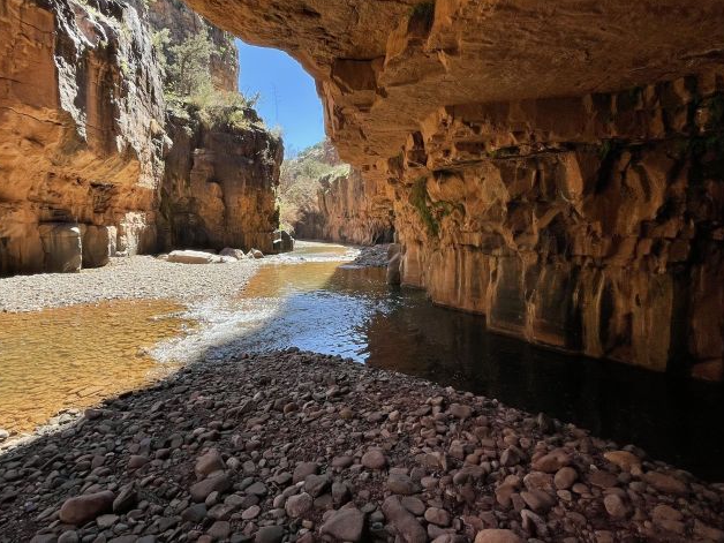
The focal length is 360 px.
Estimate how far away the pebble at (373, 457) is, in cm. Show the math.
Opposite edges: (361, 459), (386, 459)
Actual size ≈ 21.2 cm
Size in pixels = 386 − 361 = 25 px
Depth = focal length × actual size / size in pixels = 360 × 21.2 / 25 = 305.3 cm
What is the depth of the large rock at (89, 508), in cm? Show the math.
Opposite edges: (58, 515), (114, 499)
Actual size ≈ 38.1 cm
Size in pixels = √((114 − 58)² + (515 − 499)²) = 58 px
Depth = focal length × actual size / size in pixels = 360 × 38.1 / 58 = 236.5 cm
